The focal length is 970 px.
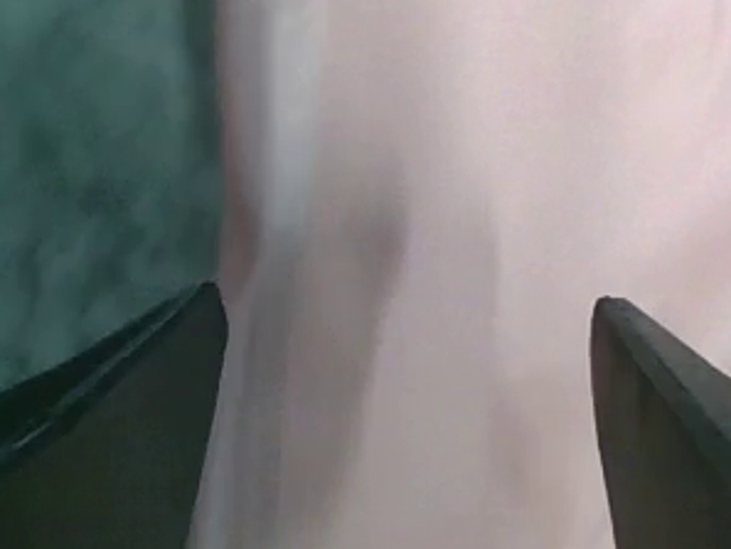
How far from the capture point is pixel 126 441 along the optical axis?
0.369 ft

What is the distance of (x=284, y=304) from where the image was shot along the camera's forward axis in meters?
0.18

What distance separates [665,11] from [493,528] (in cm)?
12.2

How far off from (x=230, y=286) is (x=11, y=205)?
0.04 m

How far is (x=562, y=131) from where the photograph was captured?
20.5 cm

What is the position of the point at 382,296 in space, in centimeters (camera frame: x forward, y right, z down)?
(19.1, 0.4, 0.4)

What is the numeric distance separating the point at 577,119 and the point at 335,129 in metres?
0.06

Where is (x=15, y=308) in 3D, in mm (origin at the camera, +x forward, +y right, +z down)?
(165, -58, 5)

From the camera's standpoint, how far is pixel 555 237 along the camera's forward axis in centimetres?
20.6

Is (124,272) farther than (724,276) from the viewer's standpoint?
No

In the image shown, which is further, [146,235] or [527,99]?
[527,99]

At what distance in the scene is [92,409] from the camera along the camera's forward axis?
0.10 m

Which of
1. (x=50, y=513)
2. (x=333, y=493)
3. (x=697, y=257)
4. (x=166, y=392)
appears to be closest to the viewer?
(x=50, y=513)

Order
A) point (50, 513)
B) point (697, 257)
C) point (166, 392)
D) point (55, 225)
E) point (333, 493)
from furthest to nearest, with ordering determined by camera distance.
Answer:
point (697, 257), point (333, 493), point (55, 225), point (166, 392), point (50, 513)

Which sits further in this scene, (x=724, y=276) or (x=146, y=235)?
(x=724, y=276)

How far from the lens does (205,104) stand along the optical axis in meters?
0.17

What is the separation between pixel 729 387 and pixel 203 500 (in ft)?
0.35

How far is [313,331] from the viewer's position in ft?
0.61

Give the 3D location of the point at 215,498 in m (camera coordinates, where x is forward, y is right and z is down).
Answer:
(0.180, -0.027, 0.040)

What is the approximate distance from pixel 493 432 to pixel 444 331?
2.5 centimetres

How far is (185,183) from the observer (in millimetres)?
175

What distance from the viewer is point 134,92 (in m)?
0.17

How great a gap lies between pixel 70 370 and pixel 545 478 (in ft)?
0.41
